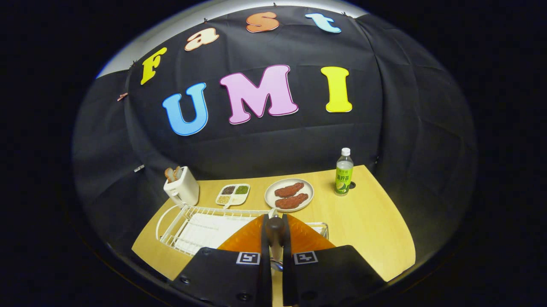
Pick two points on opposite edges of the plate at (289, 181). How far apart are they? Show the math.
Real size ~ 19.5 cm
Edges: (264, 195), (313, 195)
Apparent size = 313 - 264 = 49 px
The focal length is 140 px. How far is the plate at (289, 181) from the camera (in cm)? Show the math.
Depth = focal length * real size / apparent size = 140 * 19.5 / 49 = 55.7 cm
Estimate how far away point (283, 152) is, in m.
0.73
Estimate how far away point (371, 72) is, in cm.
50.0
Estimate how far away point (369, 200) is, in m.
0.41
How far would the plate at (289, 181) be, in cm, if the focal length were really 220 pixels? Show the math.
Depth = focal length * real size / apparent size = 220 * 19.5 / 49 = 87.6 cm
